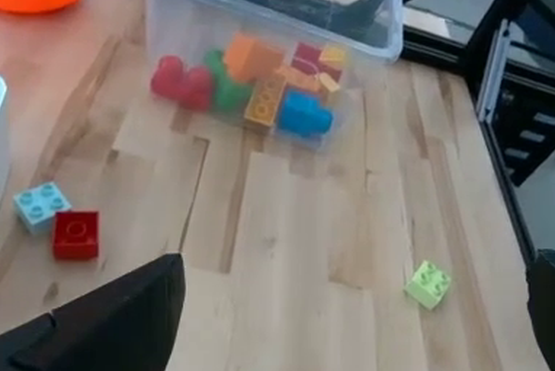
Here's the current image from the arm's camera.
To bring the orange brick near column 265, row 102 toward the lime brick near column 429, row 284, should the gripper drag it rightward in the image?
yes
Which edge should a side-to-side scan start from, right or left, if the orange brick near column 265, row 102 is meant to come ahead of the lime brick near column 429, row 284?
left
